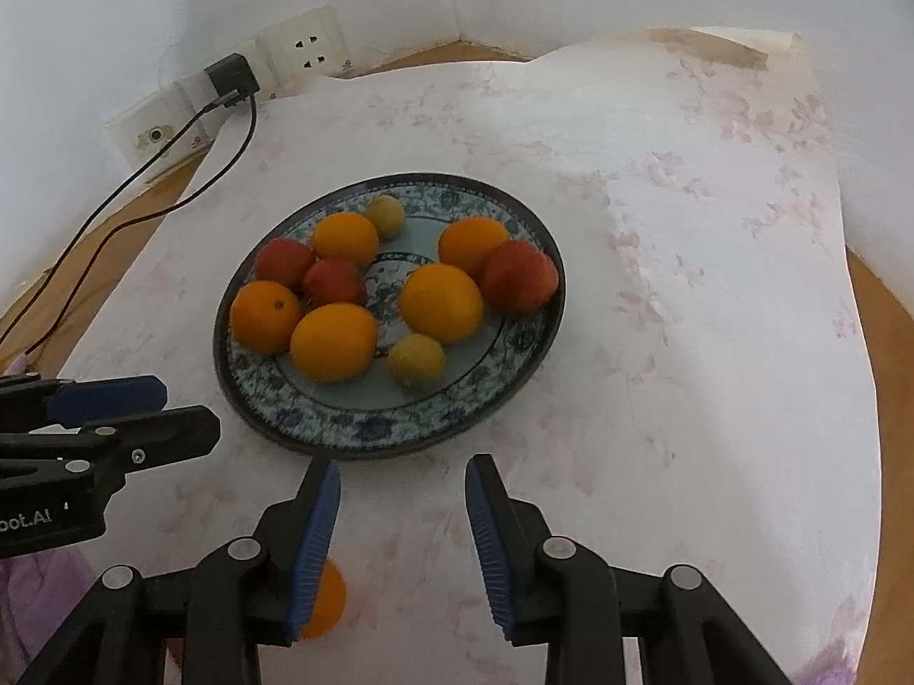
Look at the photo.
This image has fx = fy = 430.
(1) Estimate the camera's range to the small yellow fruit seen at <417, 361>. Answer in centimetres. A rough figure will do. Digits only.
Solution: 17
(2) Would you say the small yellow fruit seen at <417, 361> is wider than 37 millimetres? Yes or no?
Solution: no
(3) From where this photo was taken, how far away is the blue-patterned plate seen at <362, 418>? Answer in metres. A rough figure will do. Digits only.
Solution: 0.18
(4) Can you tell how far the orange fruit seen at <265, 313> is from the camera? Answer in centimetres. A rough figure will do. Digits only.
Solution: 19
